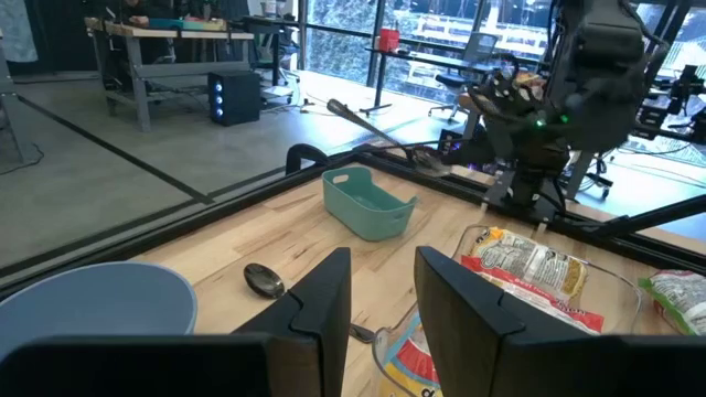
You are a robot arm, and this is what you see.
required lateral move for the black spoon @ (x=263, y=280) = left
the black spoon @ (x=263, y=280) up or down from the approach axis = down
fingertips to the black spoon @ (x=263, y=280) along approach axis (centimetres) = 26.0
